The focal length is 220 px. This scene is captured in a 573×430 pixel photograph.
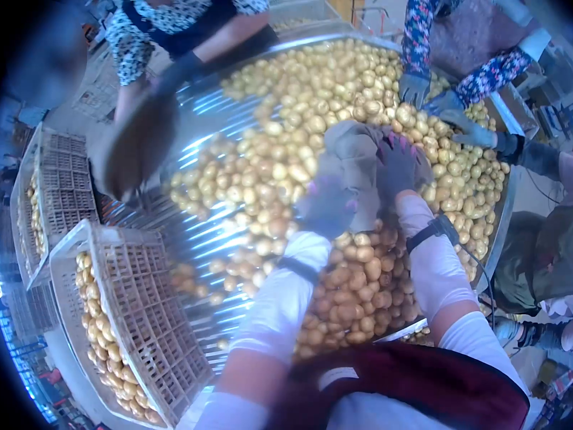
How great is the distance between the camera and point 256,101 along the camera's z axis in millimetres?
601

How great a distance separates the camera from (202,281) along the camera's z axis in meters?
0.562

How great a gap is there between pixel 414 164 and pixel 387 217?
0.488 feet

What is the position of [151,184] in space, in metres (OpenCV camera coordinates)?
(-0.420, -0.097, 0.583)

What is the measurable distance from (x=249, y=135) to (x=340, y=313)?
1.676 ft

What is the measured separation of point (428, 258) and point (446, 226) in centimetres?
9.7

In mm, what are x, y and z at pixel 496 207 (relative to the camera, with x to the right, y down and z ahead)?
(674, -30, 465)

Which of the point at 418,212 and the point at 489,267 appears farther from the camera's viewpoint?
the point at 489,267

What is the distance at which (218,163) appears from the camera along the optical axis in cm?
57.3

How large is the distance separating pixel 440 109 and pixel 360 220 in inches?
16.40

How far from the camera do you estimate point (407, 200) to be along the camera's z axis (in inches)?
14.63

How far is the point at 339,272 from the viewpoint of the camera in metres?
0.483

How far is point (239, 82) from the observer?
0.614 m

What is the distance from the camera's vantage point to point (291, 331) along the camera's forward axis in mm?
287

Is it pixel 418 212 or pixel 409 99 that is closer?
pixel 418 212

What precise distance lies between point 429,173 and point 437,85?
1.345ft

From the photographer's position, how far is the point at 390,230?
18.87 inches

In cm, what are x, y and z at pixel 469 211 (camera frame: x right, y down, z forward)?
(49.9, -1.3, 45.0)

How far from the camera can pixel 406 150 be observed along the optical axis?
17.16 inches

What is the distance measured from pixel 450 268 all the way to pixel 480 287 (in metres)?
0.319
